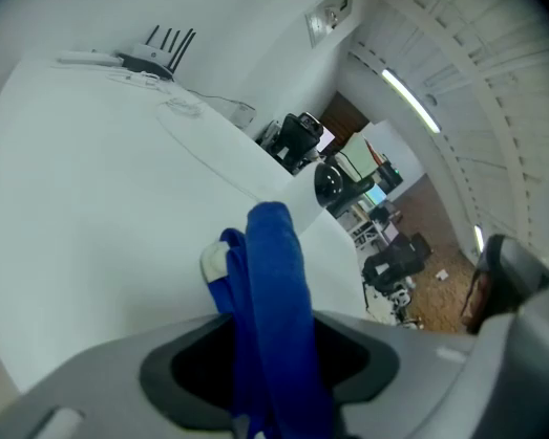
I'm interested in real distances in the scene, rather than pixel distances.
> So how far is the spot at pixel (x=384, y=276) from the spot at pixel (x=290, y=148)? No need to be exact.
approximately 74 in
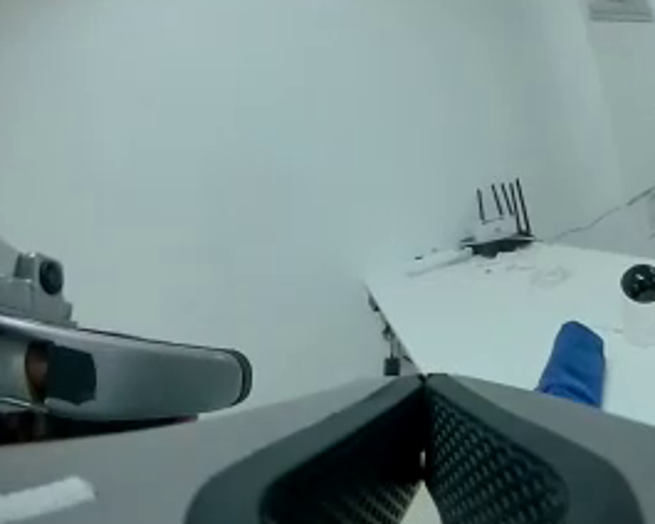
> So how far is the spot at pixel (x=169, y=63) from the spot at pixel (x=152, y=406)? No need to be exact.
approximately 54 in
